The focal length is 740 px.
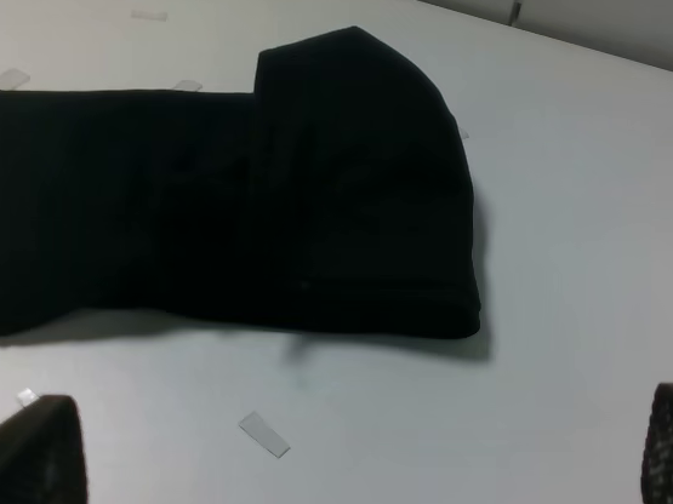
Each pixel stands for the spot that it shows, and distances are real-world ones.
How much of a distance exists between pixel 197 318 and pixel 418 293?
13.0 cm

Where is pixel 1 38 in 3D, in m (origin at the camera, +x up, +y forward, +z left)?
(0.167, 0.587, 0.262)

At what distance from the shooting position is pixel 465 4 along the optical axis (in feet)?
2.198

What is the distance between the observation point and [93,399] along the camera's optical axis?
0.395m

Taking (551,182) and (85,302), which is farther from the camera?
(551,182)

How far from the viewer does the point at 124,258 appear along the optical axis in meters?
0.429

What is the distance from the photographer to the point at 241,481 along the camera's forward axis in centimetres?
37.2

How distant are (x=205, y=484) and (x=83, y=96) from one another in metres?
0.282

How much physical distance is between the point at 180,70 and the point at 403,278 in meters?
0.275

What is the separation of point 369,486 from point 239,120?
0.847ft

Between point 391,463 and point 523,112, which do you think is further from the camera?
point 523,112

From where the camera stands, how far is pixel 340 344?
429 millimetres

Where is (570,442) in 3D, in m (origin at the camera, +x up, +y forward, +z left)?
(-0.103, 0.399, -0.126)

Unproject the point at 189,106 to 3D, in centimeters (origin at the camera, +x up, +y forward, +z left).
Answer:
(10.1, 51.1, 10.1)

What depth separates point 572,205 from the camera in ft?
1.698

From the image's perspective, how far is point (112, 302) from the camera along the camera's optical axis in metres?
0.430

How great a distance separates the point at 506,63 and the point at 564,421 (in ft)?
1.088

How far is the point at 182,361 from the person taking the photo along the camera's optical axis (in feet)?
1.358

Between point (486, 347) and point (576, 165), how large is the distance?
0.607 feet

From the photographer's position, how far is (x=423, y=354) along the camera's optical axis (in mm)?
429

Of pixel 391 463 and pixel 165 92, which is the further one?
pixel 165 92
